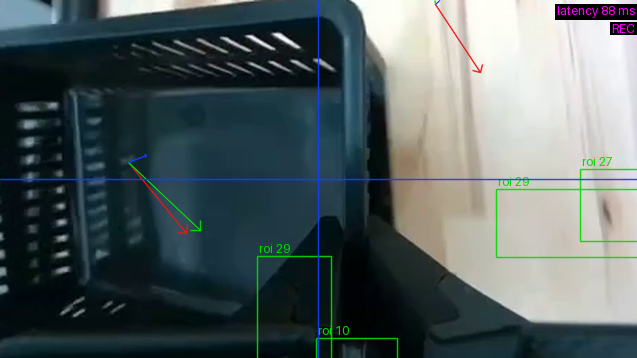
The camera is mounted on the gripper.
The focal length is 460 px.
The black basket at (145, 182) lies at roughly 0.192 metres from the camera.
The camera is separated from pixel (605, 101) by 0.217 metres.
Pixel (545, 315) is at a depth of 0.221 metres.
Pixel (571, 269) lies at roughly 0.219 metres from the camera.
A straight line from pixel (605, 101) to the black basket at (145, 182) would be 0.214 metres long.
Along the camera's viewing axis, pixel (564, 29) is 0.224 metres out.
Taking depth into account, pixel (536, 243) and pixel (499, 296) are 0.032 metres apart.
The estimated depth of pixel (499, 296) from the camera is 0.228 metres.
